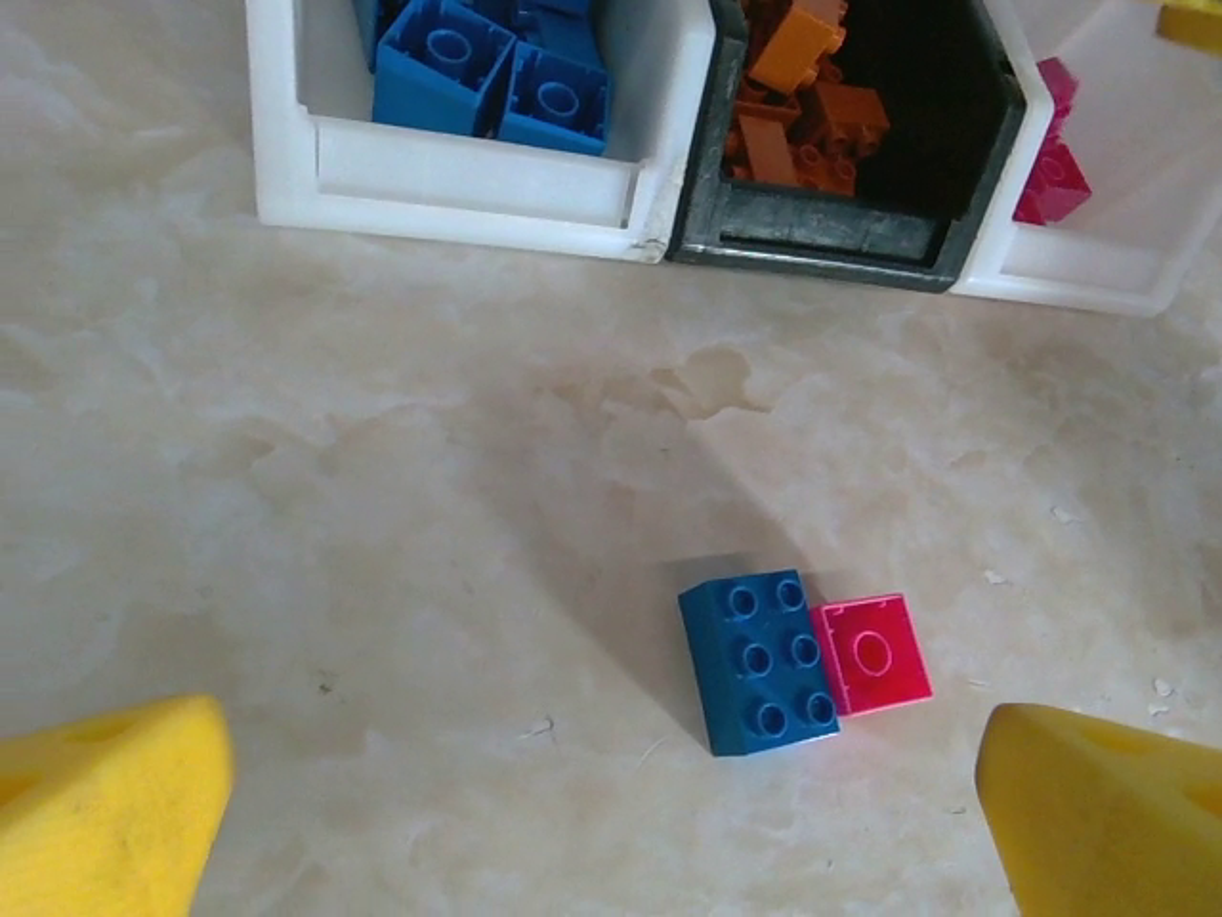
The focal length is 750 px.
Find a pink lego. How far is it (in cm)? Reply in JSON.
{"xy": [875, 667], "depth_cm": 21.9}
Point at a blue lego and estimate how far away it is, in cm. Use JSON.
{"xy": [766, 692], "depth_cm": 20.7}
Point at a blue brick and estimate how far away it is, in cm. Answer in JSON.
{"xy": [443, 58], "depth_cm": 22.0}
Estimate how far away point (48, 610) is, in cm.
17.4
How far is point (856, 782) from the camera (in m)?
0.227
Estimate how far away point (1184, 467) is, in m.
0.338
